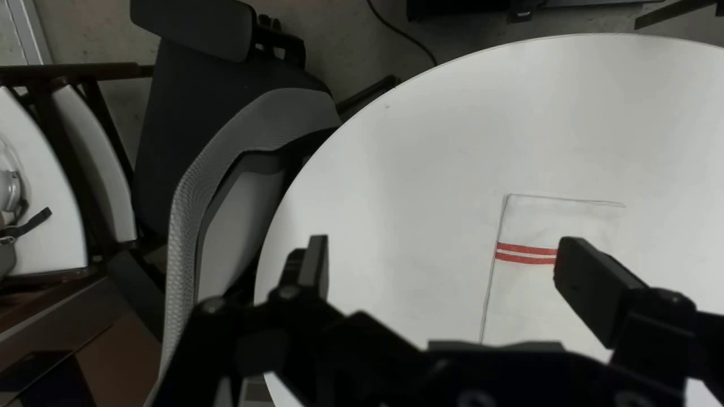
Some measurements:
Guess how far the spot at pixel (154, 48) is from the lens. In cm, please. 160.9 centimeters
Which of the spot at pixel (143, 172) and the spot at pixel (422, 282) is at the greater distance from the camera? the spot at pixel (143, 172)
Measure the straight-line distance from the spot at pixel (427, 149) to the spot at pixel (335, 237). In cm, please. 19.0 centimeters
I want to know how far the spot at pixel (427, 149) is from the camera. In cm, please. 56.0 centimeters
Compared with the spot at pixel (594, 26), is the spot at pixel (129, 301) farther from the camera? no
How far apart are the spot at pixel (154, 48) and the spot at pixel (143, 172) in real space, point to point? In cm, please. 77.7 centimeters
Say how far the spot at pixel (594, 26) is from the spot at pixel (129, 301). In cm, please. 147.1 centimeters
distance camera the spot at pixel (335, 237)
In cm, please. 62.3 centimeters
